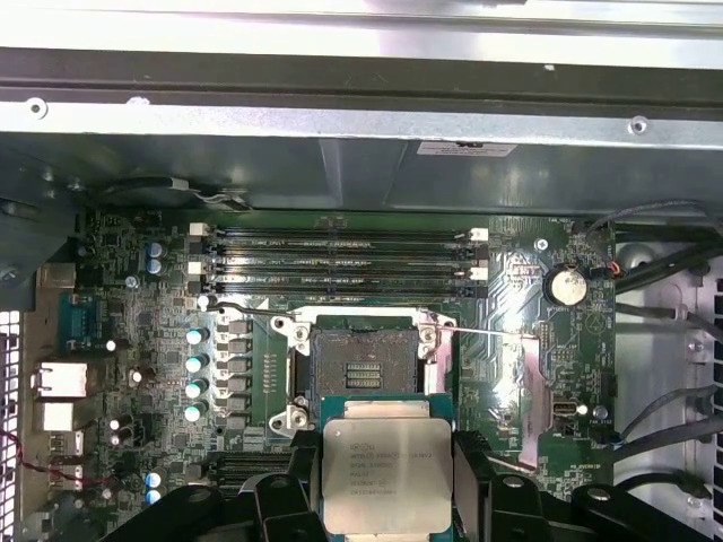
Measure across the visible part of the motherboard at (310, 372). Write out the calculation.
True size ≈ 28.4 cm
Edge pixels: (84, 372), (613, 372)
Apparent size = 613 − 84 = 529 px
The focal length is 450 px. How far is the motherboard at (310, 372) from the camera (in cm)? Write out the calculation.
Distance from the camera = focal length × true size / apparent size = 450 × 28.4 / 529 = 24.2 cm
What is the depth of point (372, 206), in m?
0.24
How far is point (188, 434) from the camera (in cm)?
24.7
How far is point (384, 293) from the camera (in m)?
0.25
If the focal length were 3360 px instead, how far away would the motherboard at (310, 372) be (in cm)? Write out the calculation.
Distance from the camera = focal length × true size / apparent size = 3360 × 28.4 / 529 = 180.4 cm
